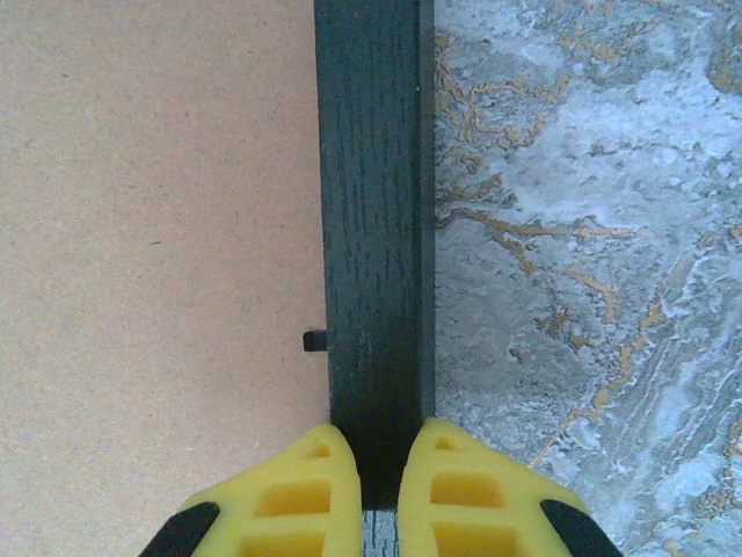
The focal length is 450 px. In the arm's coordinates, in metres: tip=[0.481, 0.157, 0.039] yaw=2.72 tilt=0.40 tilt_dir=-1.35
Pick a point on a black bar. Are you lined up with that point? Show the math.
Black bar: pixel (375, 43)
Spot straight below the gripper: (377, 450)
Error right in the image ≈ 0.001 m
Error up in the image ≈ 0.079 m
Image right, in the arm's axes = (cos(yaw), sin(yaw)) = (cos(2.72), sin(2.72)) = (-0.912, 0.409)
Image up, in the arm's axes = (-sin(yaw), cos(yaw)) = (-0.409, -0.912)
Move = error right × image right + error up × image up = 0.001 × (-0.912, 0.409) + 0.079 × (-0.409, -0.912) = (-0.033, -0.072) m
Goal = tip + move = (0.481, 0.157) + (-0.033, -0.072) = (0.448, 0.085) m
Length of the move = √((-0.033)² + (-0.072)²) = 0.079 m
Lined up (within 0.02 m)? 0.079 ≥ 0.02, so no
